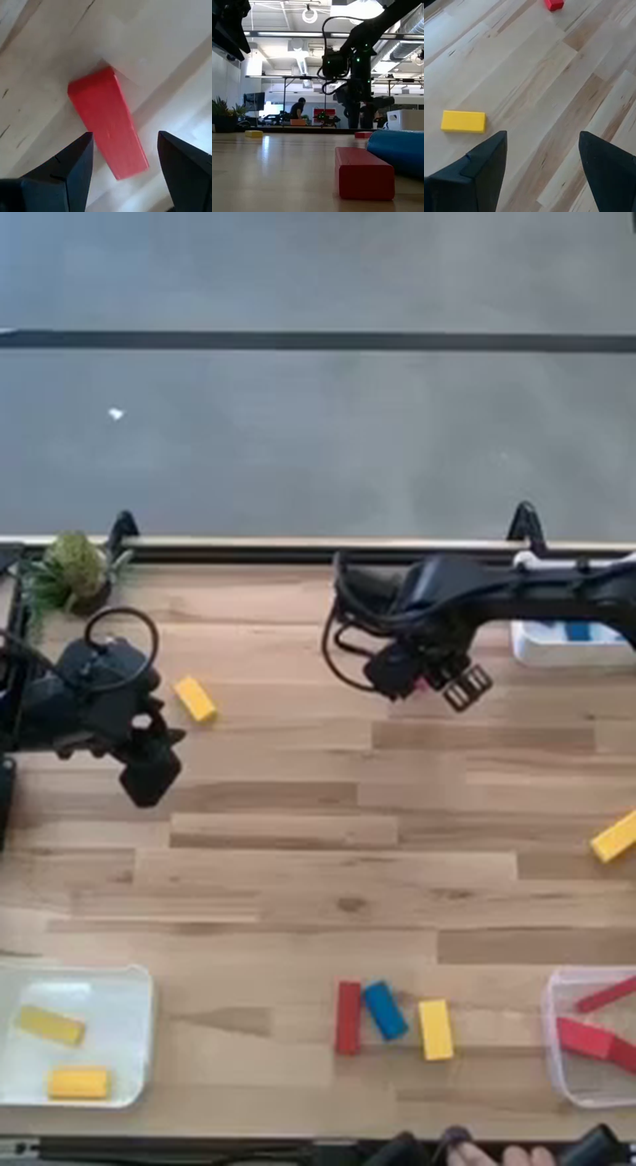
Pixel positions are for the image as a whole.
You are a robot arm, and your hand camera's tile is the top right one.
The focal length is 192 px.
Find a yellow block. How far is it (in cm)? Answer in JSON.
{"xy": [462, 120], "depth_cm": 27.8}
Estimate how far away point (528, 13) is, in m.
0.375
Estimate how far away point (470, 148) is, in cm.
28.4
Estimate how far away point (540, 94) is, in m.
0.321
